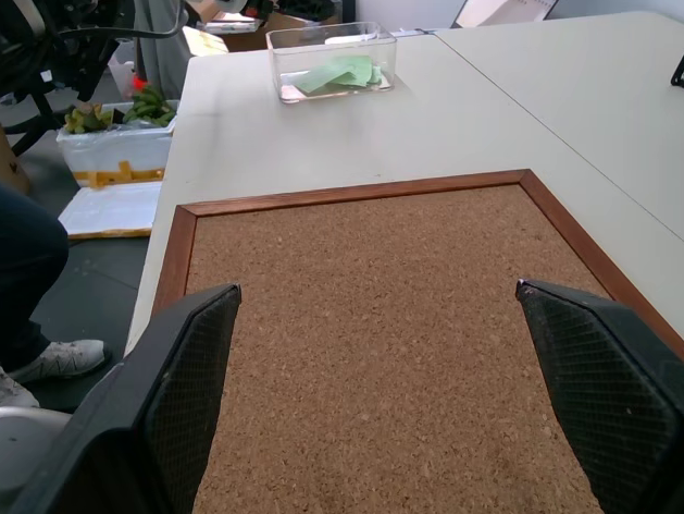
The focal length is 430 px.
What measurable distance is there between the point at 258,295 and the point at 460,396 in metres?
0.13

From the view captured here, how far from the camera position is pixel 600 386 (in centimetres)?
7.2

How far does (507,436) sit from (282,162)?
0.29 meters

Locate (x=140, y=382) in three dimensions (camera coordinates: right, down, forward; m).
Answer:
(-0.029, 0.018, 0.061)

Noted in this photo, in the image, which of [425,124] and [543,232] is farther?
[425,124]

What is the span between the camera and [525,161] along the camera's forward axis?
374mm

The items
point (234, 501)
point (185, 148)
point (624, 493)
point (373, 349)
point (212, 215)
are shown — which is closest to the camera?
point (624, 493)

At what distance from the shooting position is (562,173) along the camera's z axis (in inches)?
14.15

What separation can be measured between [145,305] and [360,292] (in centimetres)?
13.0

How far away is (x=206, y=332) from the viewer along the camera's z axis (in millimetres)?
79

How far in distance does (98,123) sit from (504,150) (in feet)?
4.39

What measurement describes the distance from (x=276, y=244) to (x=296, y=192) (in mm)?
61

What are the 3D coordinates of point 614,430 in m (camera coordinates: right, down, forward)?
(0.044, 0.028, 0.069)

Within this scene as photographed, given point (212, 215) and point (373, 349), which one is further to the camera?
point (212, 215)

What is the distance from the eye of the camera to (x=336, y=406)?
203 millimetres

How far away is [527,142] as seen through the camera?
40.1cm

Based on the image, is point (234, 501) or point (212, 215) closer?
point (234, 501)

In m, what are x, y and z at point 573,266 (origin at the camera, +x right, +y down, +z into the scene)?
(0.146, 0.006, 0.271)

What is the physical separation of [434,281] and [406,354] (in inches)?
2.28

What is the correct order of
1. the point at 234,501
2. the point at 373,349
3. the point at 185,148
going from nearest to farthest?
the point at 234,501 < the point at 373,349 < the point at 185,148

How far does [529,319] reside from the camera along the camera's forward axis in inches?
3.96

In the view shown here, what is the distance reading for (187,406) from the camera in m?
0.07

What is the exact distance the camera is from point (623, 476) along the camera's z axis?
0.07m
